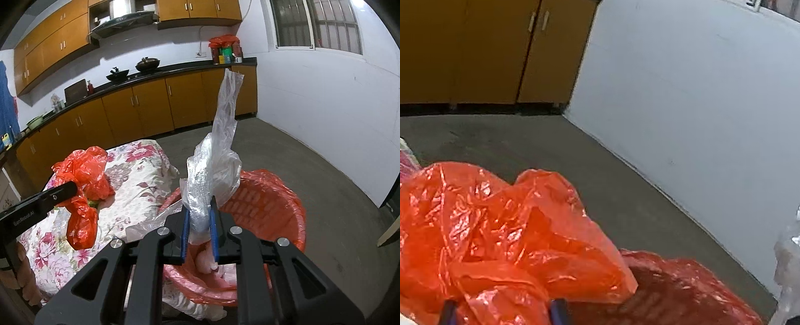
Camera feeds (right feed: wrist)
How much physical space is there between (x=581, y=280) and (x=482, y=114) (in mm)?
1949

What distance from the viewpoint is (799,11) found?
57.96 inches

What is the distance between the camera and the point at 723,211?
1.600 m

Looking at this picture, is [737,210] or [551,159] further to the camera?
[551,159]

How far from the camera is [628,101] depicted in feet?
6.465

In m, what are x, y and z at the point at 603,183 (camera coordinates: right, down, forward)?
(0.014, 0.095, 1.711)

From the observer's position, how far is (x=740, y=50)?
1504 millimetres

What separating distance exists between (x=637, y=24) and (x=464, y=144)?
1067mm

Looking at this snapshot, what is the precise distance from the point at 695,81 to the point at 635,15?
0.505 m

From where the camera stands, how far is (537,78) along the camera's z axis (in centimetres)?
206.5

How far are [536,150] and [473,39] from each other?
626 mm

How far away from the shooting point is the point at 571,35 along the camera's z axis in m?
2.053

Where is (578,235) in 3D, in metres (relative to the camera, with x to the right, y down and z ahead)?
(-0.007, 0.027, 0.137)

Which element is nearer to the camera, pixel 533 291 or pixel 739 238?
pixel 533 291

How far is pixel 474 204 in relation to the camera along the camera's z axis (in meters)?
0.125

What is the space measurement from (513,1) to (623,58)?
62.9cm

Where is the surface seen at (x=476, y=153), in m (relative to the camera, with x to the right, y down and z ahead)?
(-0.525, -0.044, 1.566)

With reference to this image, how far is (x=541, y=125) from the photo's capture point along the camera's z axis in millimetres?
2079

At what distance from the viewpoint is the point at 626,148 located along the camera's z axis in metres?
1.999

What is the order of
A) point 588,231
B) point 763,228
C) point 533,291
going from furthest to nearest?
point 763,228
point 588,231
point 533,291

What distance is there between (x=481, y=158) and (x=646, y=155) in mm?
817

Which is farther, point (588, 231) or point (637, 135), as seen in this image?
point (637, 135)

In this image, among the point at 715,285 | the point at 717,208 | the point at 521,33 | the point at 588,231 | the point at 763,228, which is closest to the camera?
the point at 588,231
